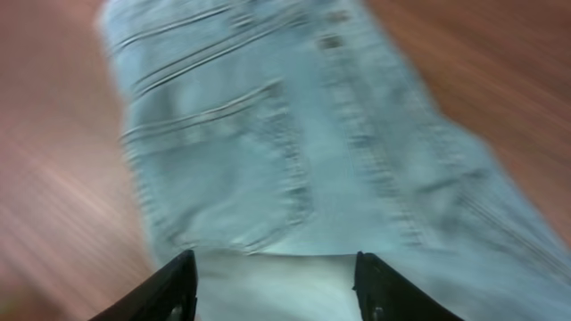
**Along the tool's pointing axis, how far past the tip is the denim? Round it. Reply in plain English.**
I'd say 6 inches.

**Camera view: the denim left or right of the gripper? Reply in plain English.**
Right, no doubt.

